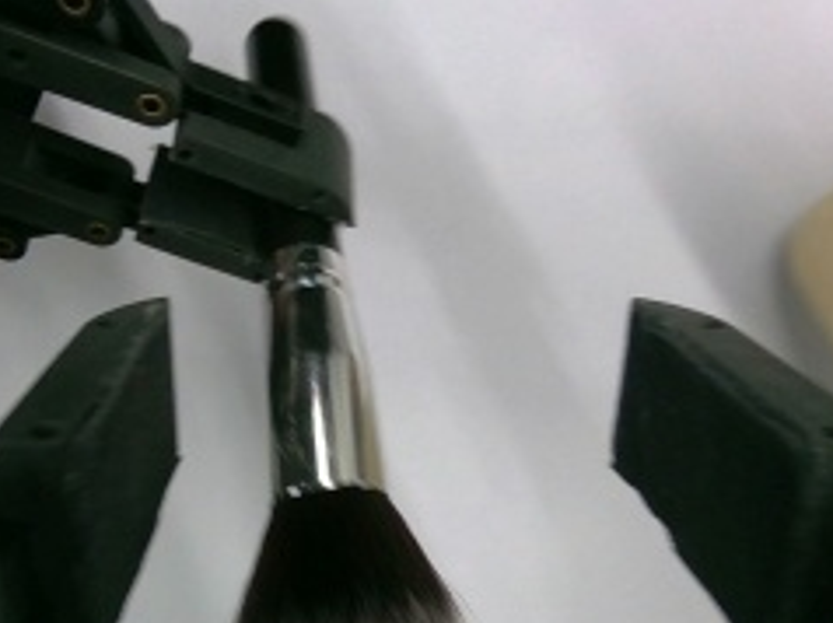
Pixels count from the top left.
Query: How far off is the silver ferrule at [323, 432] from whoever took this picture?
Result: Roughly 5.0 inches
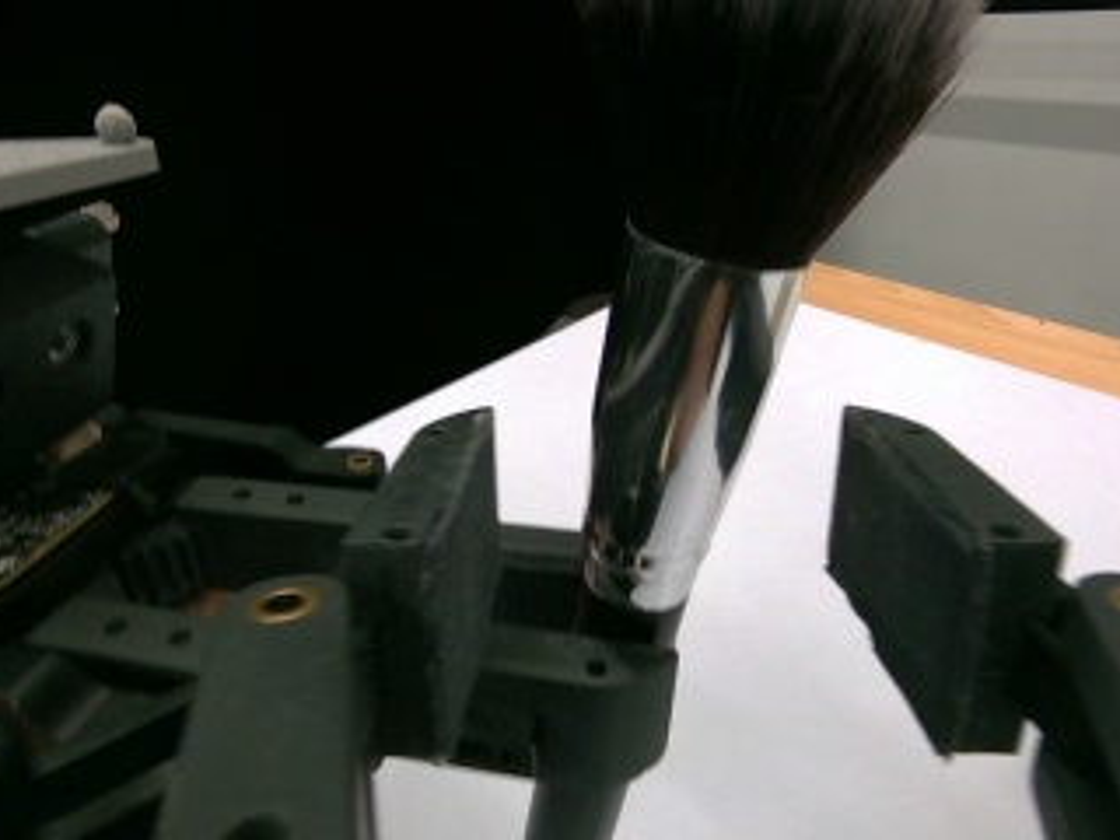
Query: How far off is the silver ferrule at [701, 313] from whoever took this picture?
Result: Roughly 3.2 inches
